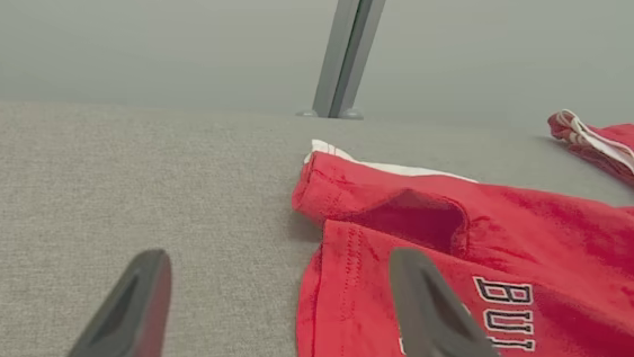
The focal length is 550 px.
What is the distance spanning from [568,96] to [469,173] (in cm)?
59.0

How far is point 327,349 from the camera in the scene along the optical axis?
231 mm

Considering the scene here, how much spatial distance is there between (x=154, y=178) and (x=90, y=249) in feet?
0.249

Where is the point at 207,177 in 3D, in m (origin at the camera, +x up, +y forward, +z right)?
(0.000, 0.340, -0.068)

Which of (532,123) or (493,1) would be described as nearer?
(493,1)

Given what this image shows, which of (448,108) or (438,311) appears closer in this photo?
(438,311)

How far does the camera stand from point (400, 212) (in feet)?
0.960

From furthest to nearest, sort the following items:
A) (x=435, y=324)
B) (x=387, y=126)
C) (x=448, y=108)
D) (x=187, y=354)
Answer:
(x=448, y=108), (x=387, y=126), (x=187, y=354), (x=435, y=324)

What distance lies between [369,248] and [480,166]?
20.4 cm

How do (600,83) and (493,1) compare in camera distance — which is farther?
(600,83)

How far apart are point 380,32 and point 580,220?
0.497 meters

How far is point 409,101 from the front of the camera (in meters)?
0.845

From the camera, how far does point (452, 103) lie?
2.850ft

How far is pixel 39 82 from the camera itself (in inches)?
25.85

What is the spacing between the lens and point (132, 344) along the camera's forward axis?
0.078 m

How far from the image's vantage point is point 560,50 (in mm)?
868

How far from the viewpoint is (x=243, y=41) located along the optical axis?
708 mm

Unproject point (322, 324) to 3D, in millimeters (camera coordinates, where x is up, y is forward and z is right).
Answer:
(-65, 241, 3)

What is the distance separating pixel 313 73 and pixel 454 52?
213mm

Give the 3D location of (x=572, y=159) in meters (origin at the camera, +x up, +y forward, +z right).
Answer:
(0.017, 0.511, 0.231)

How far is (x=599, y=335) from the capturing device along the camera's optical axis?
0.248 meters

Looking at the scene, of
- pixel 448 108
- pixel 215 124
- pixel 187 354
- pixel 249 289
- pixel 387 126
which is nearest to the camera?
pixel 187 354

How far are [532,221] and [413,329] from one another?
27.0 centimetres
